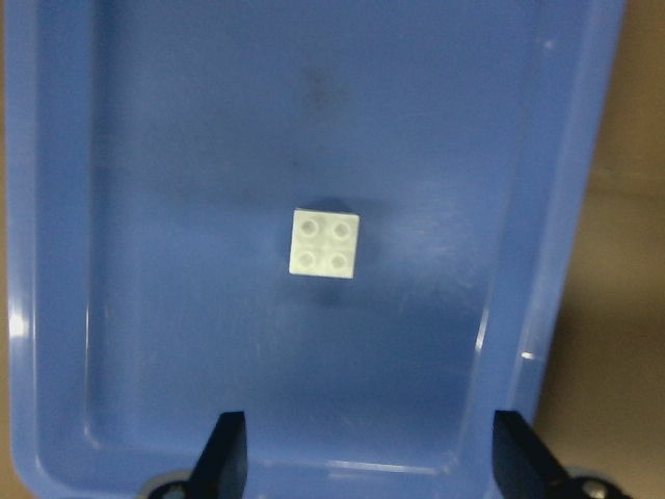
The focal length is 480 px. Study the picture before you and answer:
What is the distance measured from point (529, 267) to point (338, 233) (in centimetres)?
10.6

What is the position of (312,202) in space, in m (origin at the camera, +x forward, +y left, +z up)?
(0.282, 0.013, 0.029)

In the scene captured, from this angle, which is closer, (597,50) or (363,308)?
(597,50)

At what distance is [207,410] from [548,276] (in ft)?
0.71

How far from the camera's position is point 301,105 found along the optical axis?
0.891 ft

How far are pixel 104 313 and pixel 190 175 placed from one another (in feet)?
0.33

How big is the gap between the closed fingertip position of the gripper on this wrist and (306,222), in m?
0.13

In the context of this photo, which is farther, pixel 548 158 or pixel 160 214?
pixel 160 214

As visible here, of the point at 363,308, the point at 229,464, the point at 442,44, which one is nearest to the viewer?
the point at 229,464

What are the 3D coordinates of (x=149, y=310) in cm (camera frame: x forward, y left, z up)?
(29.1, 11.2, -3.5)

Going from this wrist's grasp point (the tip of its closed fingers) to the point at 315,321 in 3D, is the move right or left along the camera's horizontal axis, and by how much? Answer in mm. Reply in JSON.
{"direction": "left", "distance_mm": 25}

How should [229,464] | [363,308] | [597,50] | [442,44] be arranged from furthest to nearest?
[363,308], [442,44], [597,50], [229,464]

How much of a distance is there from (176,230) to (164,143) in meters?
0.05

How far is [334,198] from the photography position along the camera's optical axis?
28.2 centimetres

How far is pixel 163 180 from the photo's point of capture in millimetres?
277

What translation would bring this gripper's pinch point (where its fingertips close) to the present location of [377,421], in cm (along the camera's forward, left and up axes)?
(14.7, -1.5, -5.1)

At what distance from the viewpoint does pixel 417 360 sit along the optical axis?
30.2 cm

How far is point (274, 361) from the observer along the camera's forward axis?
30.0 cm

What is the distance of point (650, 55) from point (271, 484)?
333 mm

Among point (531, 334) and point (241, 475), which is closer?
point (241, 475)

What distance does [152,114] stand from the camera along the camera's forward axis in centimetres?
27.0

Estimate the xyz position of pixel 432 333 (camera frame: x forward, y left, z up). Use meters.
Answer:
(0.299, -0.061, -0.051)

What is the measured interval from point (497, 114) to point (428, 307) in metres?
0.12

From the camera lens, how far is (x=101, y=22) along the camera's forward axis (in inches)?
10.20

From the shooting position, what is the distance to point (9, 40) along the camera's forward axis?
224mm

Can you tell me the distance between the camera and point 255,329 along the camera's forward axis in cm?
29.6

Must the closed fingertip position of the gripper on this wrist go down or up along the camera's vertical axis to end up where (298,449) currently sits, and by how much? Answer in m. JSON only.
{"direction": "down", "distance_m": 0.063}
